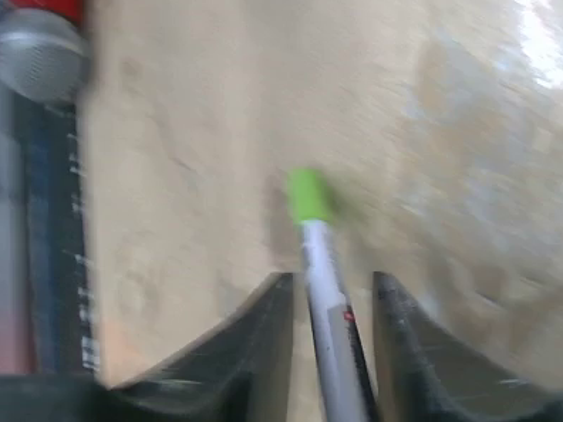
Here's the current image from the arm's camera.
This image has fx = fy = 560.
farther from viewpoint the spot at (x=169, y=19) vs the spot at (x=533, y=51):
The spot at (x=169, y=19)
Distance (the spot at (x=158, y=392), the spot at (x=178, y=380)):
0.7 centimeters
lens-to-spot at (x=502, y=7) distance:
15.6 centimeters
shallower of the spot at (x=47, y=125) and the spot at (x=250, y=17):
The spot at (x=250, y=17)
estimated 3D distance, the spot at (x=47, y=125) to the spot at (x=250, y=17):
23.2 centimeters
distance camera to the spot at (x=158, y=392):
7.3 centimeters
